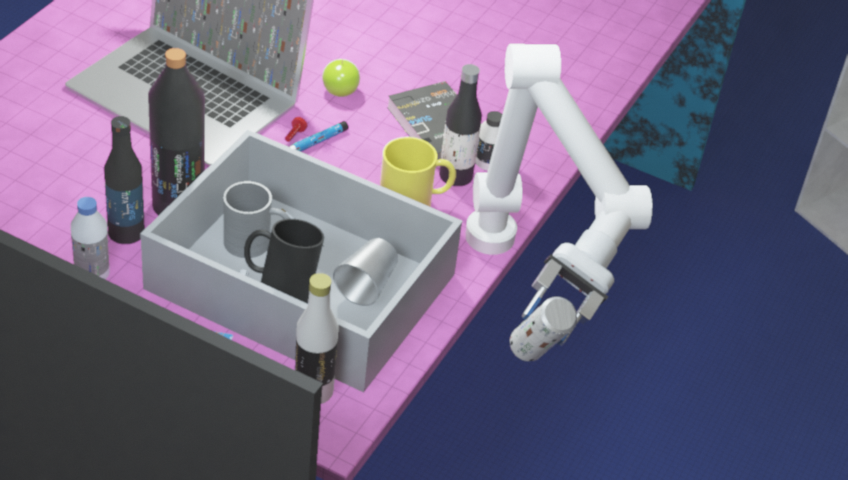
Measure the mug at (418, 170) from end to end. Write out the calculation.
Physical span ~ 12.7 cm
Opposite edges: (383, 155), (452, 184)
Apparent span = sqrt((452 - 383)**2 + (184 - 155)**2) = 75 px
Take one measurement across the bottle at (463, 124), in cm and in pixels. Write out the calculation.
Physical span ~ 5.7 cm
Opposite edges: (446, 122), (480, 127)
Apparent span = sqrt((480 - 446)**2 + (127 - 122)**2) = 34 px
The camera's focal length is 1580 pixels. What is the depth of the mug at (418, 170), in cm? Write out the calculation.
Depth = focal length * physical span / apparent span = 1580 * 12.7 / 75 = 267.5 cm
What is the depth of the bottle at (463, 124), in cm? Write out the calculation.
Depth = focal length * physical span / apparent span = 1580 * 5.7 / 34 = 264.9 cm
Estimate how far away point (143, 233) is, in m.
2.408
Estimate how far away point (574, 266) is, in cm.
224.8
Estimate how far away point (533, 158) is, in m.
2.808
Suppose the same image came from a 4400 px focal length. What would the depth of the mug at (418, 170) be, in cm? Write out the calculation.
Depth = focal length * physical span / apparent span = 4400 * 12.7 / 75 = 745.1 cm
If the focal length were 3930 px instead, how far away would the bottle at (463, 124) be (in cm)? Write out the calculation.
Depth = focal length * physical span / apparent span = 3930 * 5.7 / 34 = 658.9 cm
